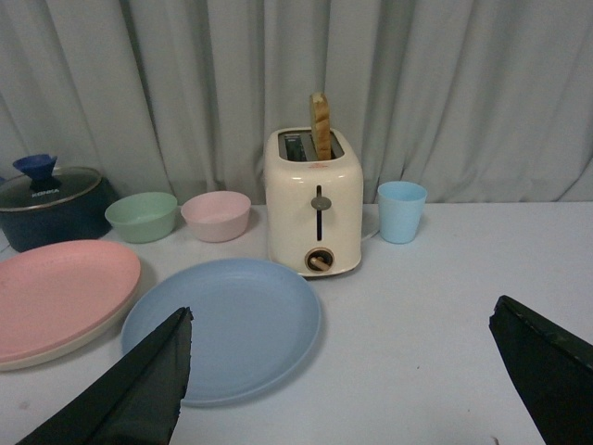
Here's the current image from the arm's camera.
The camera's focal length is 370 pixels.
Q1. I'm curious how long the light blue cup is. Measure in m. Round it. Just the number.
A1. 0.10

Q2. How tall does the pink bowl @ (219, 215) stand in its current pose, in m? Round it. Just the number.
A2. 0.04

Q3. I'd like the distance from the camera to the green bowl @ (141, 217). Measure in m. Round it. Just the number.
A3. 0.68

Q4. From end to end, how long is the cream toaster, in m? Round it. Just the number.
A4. 0.20

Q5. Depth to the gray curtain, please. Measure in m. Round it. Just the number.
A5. 0.60

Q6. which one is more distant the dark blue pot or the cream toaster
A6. dark blue pot

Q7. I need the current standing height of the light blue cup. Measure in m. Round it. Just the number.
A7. 0.08

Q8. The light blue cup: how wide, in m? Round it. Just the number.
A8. 0.06

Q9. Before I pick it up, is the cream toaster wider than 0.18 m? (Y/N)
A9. N

